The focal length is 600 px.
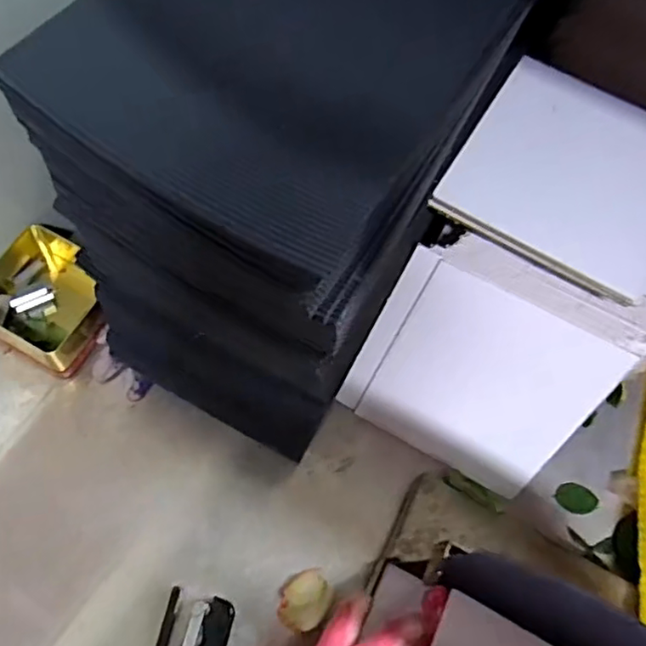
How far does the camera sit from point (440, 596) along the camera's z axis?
45.6cm

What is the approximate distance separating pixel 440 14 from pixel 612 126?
0.23 meters

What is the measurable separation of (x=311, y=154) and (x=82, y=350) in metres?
0.35

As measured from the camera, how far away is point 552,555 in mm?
521

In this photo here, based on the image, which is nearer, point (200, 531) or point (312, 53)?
point (312, 53)

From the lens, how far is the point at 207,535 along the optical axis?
51.8cm

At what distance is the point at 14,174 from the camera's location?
0.48 meters

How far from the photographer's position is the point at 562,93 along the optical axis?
514mm

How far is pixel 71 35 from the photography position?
30.6 centimetres

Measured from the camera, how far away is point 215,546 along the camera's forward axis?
51.7 centimetres

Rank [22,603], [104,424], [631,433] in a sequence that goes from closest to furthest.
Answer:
[22,603] → [104,424] → [631,433]

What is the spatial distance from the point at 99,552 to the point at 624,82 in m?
0.66

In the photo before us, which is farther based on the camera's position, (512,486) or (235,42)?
(512,486)

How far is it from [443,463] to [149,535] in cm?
27.2

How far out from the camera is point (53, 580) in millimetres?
480

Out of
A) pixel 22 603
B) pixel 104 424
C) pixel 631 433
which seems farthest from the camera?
pixel 631 433

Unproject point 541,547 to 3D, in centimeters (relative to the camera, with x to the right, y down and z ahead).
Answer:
(17.9, 18.6, 52.3)

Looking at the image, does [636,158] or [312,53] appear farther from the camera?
[636,158]

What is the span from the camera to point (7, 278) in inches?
22.52

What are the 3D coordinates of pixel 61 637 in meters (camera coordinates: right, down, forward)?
(-0.209, 0.251, 0.467)

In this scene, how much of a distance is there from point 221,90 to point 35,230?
32.2cm

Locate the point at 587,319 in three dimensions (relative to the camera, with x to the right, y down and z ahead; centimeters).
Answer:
(19.8, -0.4, 47.3)

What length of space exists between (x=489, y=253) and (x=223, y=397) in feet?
0.81
